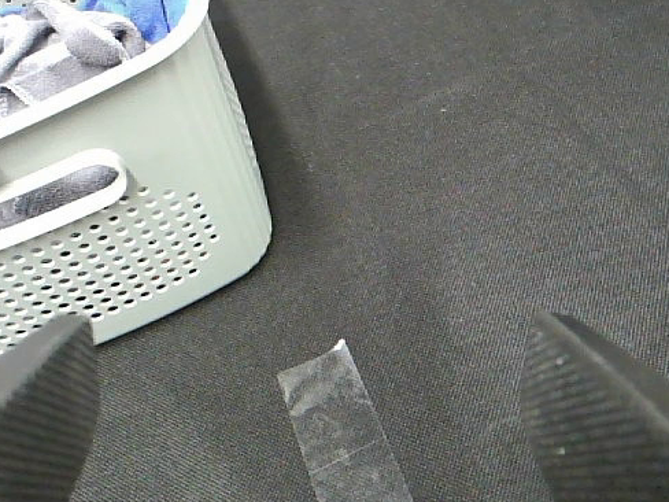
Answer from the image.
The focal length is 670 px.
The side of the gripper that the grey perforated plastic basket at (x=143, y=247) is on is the left.
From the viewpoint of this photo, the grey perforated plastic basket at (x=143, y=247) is 37.5 cm away.
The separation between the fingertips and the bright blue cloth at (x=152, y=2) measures 44.7 cm.
